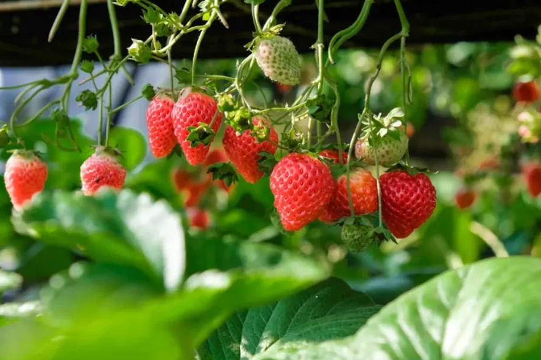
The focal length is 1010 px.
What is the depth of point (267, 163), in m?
0.535
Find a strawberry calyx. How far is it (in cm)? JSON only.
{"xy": [410, 169], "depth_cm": 53.0}
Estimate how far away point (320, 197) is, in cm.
51.0
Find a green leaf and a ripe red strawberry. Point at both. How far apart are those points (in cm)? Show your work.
Green leaf: at (288, 324), depth ≈ 50.8 cm
Ripe red strawberry: at (301, 189), depth ≈ 50.5 cm
Gap in the image plane ≈ 6.8 cm
Depth gap = 50.8 - 50.5 = 0.3 cm
Straight-line distance = sqrt(gap in the image plane^2 + depth gap^2) = sqrt(6.8^2 + 0.3^2) = 6.8 cm
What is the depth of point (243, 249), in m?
0.382
